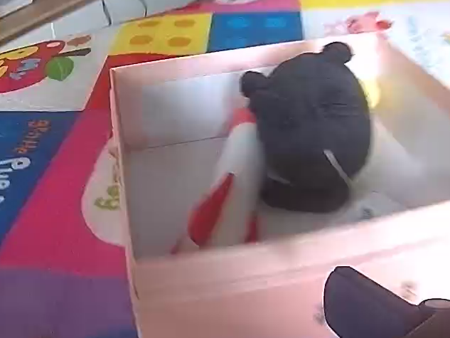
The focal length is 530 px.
How wide is the black plush toy near [310, 127], so I know how far to open the claw? Tell me briefly. -> Something like 6.7 centimetres.
Which is farther out, the pink box near [261, 311] or the black plush toy near [310, 127]? Tell me briefly. -> The black plush toy, by depth.
How far does the black plush toy near [310, 127] extend at its longest? Answer in a sentence. -> My estimate is 9.4 centimetres.
